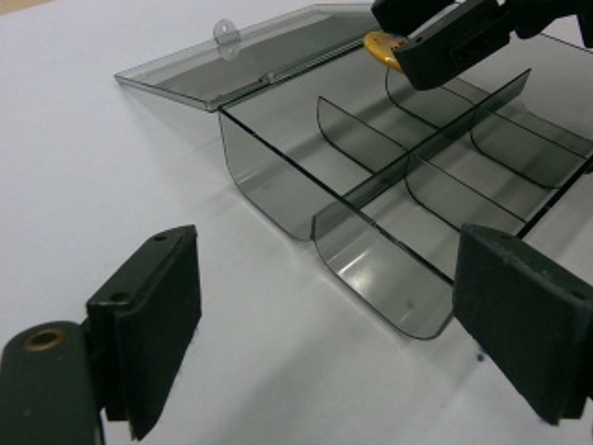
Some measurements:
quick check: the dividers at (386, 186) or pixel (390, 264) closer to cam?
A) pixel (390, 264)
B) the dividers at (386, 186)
A) pixel (390, 264)
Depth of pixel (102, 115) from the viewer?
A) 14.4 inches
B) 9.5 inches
B) 9.5 inches
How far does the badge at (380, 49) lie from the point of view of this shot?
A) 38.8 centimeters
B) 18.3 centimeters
B) 18.3 centimeters
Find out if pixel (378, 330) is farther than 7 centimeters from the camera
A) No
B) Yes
B) Yes
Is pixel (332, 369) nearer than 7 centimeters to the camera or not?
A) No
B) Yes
A) No
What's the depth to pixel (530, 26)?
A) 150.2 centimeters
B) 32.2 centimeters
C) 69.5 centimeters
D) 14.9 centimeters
D) 14.9 centimeters
